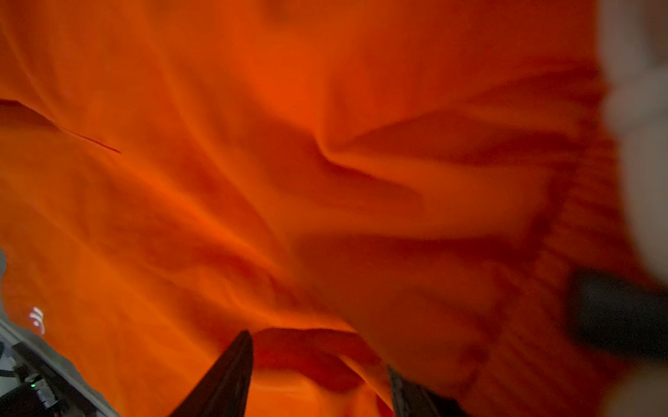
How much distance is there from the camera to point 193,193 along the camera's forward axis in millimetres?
112

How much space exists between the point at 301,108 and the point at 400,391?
0.099m

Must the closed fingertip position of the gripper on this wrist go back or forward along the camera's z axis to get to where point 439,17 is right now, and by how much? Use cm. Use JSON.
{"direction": "back", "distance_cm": 2.7}

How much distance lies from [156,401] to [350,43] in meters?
0.252

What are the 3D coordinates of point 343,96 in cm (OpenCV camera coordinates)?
(0.8, -3.7, 7.9)

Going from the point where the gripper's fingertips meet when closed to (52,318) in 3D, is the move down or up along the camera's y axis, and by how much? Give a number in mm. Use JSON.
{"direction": "down", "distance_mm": 56}

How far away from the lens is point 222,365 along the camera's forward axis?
0.241ft

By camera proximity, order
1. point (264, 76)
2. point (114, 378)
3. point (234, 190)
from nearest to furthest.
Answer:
point (264, 76) < point (234, 190) < point (114, 378)

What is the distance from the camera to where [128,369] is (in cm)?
18.7

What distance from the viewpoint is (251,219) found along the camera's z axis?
0.109 meters

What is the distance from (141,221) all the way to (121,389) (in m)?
0.165

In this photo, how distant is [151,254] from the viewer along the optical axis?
0.418 ft

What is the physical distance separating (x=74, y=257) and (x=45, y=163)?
74 millimetres

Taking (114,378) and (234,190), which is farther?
(114,378)

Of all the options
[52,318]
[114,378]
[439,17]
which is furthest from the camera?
[52,318]

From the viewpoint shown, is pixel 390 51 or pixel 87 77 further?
pixel 87 77

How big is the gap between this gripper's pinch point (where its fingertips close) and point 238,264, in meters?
0.053

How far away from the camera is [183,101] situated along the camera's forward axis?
0.333ft

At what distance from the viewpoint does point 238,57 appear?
0.090 metres

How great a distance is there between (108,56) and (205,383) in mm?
147

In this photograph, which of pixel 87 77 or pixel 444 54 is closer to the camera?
pixel 444 54

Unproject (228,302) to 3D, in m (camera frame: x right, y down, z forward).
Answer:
(-0.046, 0.044, 0.119)

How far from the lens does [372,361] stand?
100mm

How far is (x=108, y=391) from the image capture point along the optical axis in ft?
0.689

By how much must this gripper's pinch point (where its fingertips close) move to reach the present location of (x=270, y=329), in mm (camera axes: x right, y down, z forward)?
(-24, 7, 27)

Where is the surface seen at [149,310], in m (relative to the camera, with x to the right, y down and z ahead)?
(-0.112, 0.062, 0.154)
